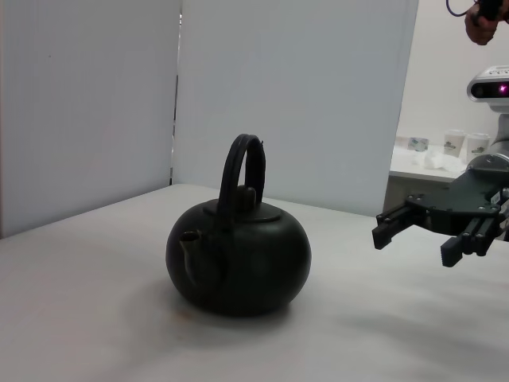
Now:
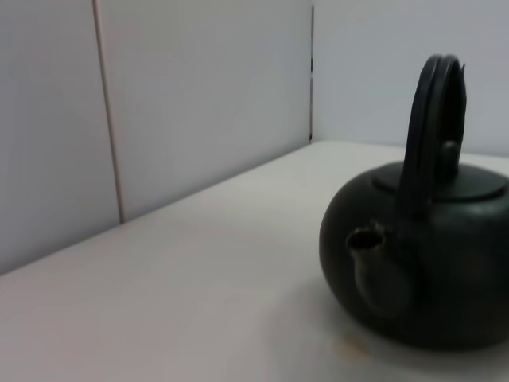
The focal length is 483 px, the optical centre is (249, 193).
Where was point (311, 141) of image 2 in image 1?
[171, 183]
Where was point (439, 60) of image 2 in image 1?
[244, 137]
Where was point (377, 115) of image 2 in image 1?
hidden
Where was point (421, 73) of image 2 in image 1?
[232, 144]
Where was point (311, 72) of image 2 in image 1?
[175, 126]
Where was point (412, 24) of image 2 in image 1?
[253, 100]
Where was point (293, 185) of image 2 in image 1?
[153, 216]
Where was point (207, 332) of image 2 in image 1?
[79, 311]
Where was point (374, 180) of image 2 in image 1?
[204, 208]
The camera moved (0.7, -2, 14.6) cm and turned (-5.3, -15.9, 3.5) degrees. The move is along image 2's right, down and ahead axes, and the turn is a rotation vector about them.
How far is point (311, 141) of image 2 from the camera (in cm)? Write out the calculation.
Same point in image 1: (171, 183)
Lens distortion: small
Corrected for the turn = (171, 183) rotated by (5.3, 15.9, -3.5) degrees = (304, 139)
Parallax in x = 304 − 311 = -7 px, too small to triangulate
Depth ≈ 79.7 cm
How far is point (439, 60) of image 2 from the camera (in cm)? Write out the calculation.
Same point in image 1: (244, 137)
Lens distortion: small
Corrected for the turn = (244, 137) rotated by (5.3, 15.9, -3.5) degrees = (377, 84)
Parallax in x = 377 − 439 = -62 px
Pixels from centre = 377 − 249 = 128 px
Depth = (focal length × move right − pixels from centre × move ahead) / parallax = (483 × 0.7 − 128 × 14.6) / (-62) = (338.1 − 1868.8) / (-62) = -1530.7 / (-62) = 24.7 cm
